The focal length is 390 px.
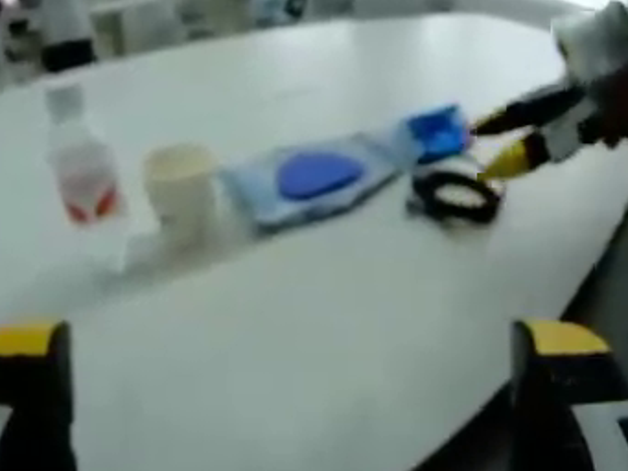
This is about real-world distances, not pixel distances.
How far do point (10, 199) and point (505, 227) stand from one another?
60.8cm

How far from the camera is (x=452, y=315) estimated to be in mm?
303

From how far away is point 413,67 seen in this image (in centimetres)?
85.4

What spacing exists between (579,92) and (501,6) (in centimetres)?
250.7

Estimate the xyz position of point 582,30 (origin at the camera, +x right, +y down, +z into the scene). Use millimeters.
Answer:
(235, -158, 241)

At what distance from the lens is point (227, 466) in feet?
0.68

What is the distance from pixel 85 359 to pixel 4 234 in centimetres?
22.6

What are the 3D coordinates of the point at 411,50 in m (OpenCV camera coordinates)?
(0.285, -0.509, 0.992)

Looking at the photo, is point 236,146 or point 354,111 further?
point 354,111

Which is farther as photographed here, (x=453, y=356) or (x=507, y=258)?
(x=507, y=258)

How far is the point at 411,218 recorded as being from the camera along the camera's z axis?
402mm

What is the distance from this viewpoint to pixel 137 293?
1.026 feet

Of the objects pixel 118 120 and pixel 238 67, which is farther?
pixel 238 67

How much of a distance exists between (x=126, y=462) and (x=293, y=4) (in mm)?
2993

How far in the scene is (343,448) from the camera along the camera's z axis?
0.723 ft

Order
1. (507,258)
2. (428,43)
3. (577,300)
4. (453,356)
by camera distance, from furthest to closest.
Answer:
(428,43) > (507,258) > (577,300) > (453,356)

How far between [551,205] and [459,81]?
46.9cm

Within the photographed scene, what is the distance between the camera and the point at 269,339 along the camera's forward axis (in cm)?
28.7

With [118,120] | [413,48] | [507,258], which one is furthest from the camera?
[413,48]

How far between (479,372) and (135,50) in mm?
3312

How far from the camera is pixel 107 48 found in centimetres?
271.5

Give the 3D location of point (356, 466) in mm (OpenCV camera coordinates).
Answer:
(28, 144, 210)

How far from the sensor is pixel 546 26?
6.302 ft
